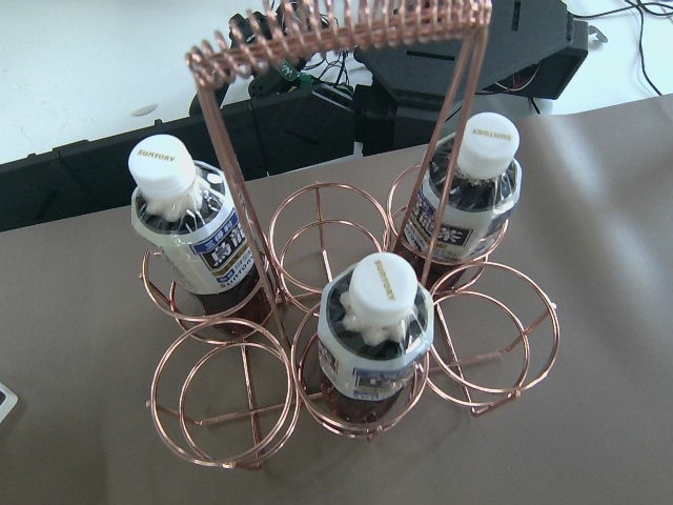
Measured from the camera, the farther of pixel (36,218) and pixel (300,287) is pixel (36,218).
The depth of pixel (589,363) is 42.1cm.
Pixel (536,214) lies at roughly 48.1cm from the camera.
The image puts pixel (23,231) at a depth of 47.6cm.
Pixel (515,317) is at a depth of 43.8cm.
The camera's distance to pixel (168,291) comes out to 45.2cm.
